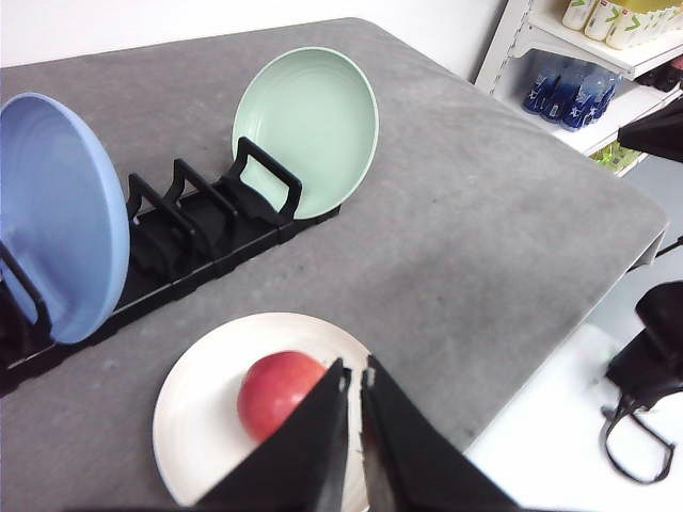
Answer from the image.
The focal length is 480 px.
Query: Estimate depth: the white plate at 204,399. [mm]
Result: Maybe 421 mm.
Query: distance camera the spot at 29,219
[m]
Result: Somewhere near 0.442 m.
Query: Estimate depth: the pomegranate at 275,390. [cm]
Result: Close to 37.9 cm.
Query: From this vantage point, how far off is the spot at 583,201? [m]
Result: Roughly 0.802 m.
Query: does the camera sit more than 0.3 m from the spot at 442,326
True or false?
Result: True.
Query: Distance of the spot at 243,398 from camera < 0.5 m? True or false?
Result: True.
